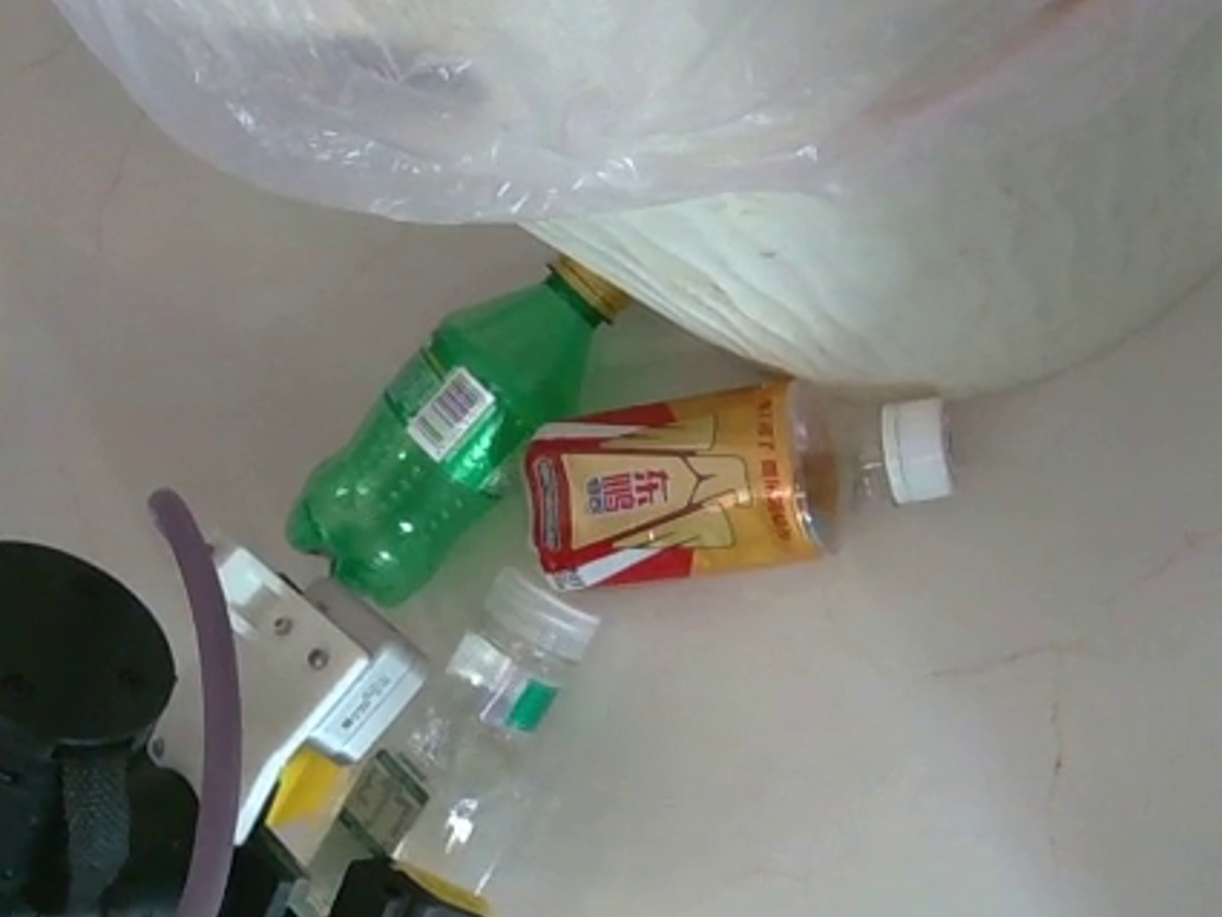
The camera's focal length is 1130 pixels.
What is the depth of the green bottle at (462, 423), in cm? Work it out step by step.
Real span ≈ 5.3 cm
Edge pixels: (400, 369), (506, 461)
Span in pixels = √((506 - 400)² + (461 - 369)²) = 140 px
Depth = focal length × real span / span in pixels = 1130 × 5.3 / 140 = 42.8 cm
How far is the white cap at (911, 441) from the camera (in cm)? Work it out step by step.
Real span ≈ 3.0 cm
Edge pixels: (907, 400), (918, 500)
Span in pixels = √((918 - 907)² + (500 - 400)²) = 101 px
Depth = focal length × real span / span in pixels = 1130 × 3.0 / 101 = 33.6 cm
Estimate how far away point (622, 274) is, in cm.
27.4
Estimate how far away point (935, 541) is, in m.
0.36
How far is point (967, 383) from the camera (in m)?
0.35
